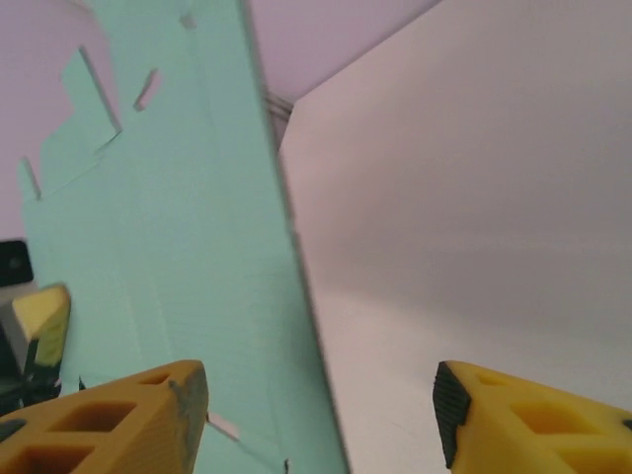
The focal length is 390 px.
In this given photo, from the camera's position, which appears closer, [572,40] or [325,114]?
[572,40]

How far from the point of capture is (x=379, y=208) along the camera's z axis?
1.523 ft

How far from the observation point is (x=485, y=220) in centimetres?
32.8

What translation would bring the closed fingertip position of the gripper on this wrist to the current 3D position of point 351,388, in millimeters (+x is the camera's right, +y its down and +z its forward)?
(33, 122, 305)

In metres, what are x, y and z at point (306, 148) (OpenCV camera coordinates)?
(-0.022, -0.166, 0.731)

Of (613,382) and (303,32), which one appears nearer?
(613,382)

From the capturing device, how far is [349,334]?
0.432 m

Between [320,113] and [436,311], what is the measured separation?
50.6 cm

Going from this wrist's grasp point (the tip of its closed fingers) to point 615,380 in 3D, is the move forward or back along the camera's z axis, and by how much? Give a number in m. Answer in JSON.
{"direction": "forward", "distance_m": 0.121}

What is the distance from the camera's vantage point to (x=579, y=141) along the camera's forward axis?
28.1 centimetres

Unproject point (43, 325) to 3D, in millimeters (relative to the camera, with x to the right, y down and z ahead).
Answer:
(-197, 64, 275)

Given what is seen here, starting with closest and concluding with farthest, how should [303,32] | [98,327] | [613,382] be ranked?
1. [613,382]
2. [98,327]
3. [303,32]

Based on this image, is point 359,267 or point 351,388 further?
point 359,267

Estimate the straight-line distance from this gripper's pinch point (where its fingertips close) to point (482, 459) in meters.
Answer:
0.038

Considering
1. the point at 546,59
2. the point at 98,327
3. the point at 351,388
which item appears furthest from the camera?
the point at 351,388

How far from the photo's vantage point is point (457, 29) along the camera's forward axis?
1.487ft

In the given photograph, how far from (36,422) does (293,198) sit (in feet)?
2.108

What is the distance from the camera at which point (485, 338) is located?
0.954 ft

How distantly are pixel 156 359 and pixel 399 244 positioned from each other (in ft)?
0.927

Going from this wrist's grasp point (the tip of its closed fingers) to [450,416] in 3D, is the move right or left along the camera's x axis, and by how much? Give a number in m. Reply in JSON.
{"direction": "right", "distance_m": 0.028}

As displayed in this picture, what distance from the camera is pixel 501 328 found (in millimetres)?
283

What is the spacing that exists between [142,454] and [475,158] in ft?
1.193

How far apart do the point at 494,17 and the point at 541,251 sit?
27.6 cm

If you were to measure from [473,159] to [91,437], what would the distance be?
14.54 inches

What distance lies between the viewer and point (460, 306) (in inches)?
12.58

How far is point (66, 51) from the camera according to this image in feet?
2.321

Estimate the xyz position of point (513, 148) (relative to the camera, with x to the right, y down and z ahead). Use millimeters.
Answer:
(167, -75, 328)
